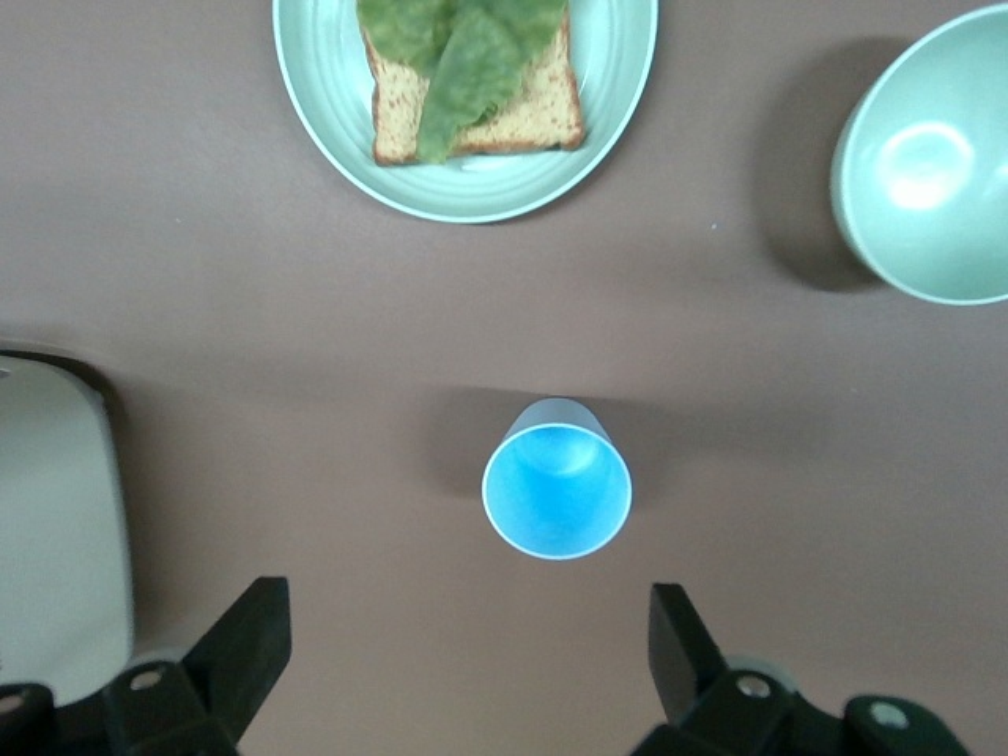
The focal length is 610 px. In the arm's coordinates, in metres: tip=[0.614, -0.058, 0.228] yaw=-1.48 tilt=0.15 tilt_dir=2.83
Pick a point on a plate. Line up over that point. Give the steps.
Plate: pixel (615, 32)
Going straight down, the gripper lands at: (510, 421)
Gap right in the picture ≈ 0.057 m
Gap up in the picture ≈ 0.207 m
Picture right, in the arm's axes = (cos(yaw), sin(yaw)) = (cos(-1.48), sin(-1.48)) = (0.091, -0.996)
Picture up, in the arm's axes = (-sin(yaw), cos(yaw)) = (0.996, 0.091)
Move = gap right × picture right + gap up × picture up = 0.057 × (0.091, -0.996) + 0.207 × (0.996, 0.091) = (0.211, -0.038) m
Target = tip + move = (0.614, -0.058) + (0.211, -0.038) = (0.825, -0.096) m
Length of the move = √(0.211² + (-0.038)²) = 0.214 m
Already lined up (within 0.02 m)? 0.214 ≥ 0.02, so no
